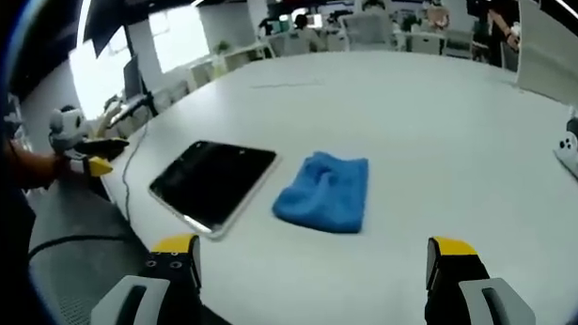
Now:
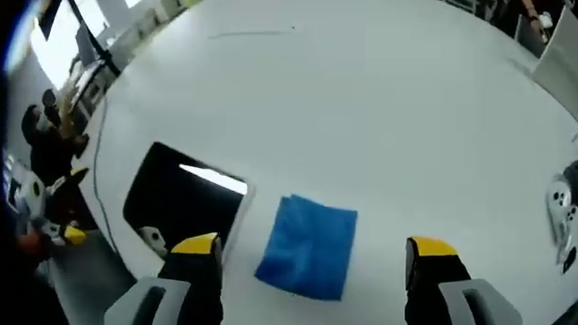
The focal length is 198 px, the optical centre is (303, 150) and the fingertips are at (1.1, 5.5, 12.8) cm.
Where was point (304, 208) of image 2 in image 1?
[324, 158]
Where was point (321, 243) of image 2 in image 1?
[338, 182]
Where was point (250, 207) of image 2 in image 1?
[275, 170]
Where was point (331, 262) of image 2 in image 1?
[348, 195]
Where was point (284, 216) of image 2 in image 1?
[306, 164]
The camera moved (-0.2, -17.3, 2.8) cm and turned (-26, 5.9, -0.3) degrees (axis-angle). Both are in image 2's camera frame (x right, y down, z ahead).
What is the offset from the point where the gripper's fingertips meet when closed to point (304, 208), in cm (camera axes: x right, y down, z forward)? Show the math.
Match in image 1: (324, 158)
Lens distortion: small
With the camera's turn undone = (324, 158) rotated by (26, -5.9, 0.3) degrees = (304, 63)
Shift in y = 63 - 208 = -145 px
Pixels from centre = 63 - 150 = -87 px
Depth = (focal length * move down - pixels from centre * move ahead) / shift = (198 * (-17.3) - (-87) * 2.8) / (-145) = (-3425.4 - (-243.6)) / (-145) = -3181.8 / (-145) = 21.9 cm
Right of the camera ≈ 0.1 cm
Down from the camera ≈ 6.7 cm
From the fingertips = (right, down, depth) - fingertips = (0.1, 6.7, 21.9) - (1.1, 5.5, 12.8) = (-1.0, 1.2, 9.1) cm
Between the fingers? no
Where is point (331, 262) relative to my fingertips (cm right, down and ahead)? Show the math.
Match in image 1: (348, 195)
Lens distortion: too large to triangulate
Estimated depth ≈ 18.7 cm
Right of the camera ≈ 2.9 cm
Down from the camera ≈ 12.0 cm
From the fingertips = (right, down, depth) - fingertips = (2.9, 12.0, 18.7) - (1.1, 5.5, 12.8) = (1.8, 6.5, 5.9) cm
Between the fingers? no
